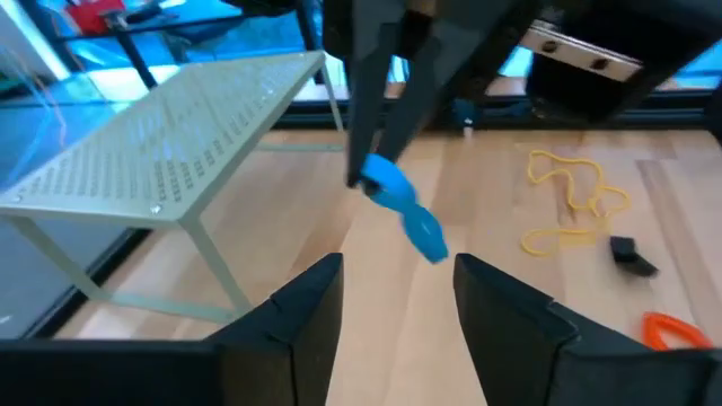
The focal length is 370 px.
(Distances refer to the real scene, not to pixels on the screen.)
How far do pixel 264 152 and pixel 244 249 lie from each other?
0.224 metres

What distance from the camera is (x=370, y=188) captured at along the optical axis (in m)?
0.115

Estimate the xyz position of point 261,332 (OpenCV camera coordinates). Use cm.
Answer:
(-1.7, 2.1, 6.1)

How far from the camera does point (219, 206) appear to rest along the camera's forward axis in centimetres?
52.9

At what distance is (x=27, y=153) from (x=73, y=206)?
3404 millimetres

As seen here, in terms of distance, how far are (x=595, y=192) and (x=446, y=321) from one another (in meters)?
0.243

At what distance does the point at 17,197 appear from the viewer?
1.114 feet

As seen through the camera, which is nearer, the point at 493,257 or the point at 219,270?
the point at 219,270

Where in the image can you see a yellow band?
(569, 193)

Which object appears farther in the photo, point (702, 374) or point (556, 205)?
point (556, 205)

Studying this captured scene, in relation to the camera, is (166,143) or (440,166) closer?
(166,143)

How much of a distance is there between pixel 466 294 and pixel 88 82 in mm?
4714

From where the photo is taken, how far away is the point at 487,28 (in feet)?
0.373

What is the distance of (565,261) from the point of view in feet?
1.183

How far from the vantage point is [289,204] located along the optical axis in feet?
1.659

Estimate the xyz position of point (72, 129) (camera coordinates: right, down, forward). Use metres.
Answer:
(-2.403, -0.638, 2.975)

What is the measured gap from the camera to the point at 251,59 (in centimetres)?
51.9

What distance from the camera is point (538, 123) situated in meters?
0.522
